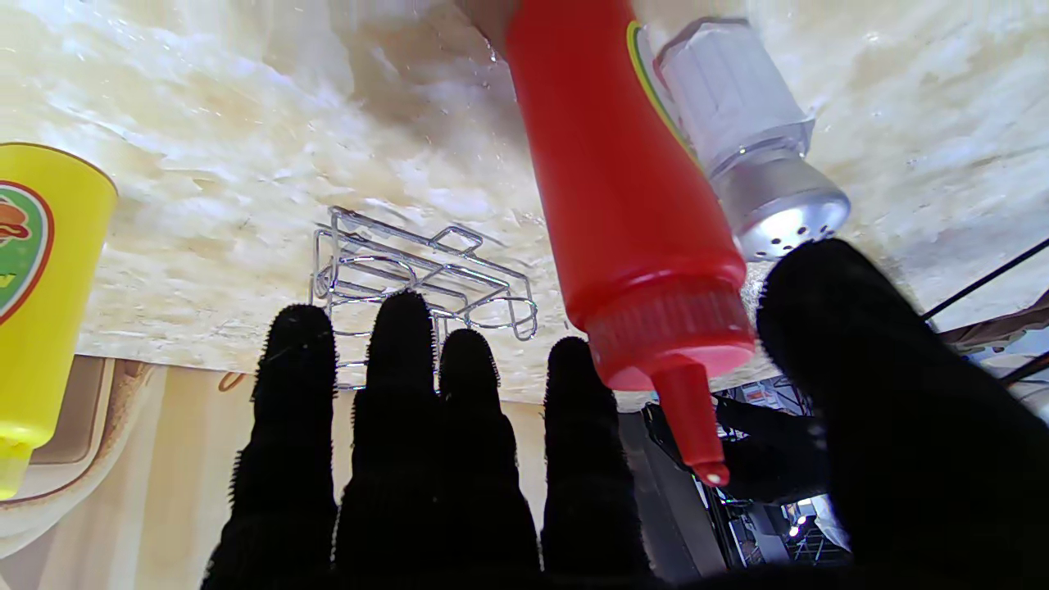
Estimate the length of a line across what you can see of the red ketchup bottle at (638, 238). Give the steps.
Real span ~ 4.2 cm
Endpoints: (555, 258), (725, 218)
Span in the image = sqrt((725 - 555)**2 + (258 - 218)**2) = 175 px
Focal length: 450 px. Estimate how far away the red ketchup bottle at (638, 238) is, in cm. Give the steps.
Distance from the camera = focal length * real span / span in the image = 450 * 4.2 / 175 = 10.8 cm
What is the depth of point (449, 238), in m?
0.282
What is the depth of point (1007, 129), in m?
0.261
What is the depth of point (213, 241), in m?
0.255
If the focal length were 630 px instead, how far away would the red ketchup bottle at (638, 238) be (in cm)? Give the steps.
Distance from the camera = focal length * real span / span in the image = 630 * 4.2 / 175 = 15.1 cm
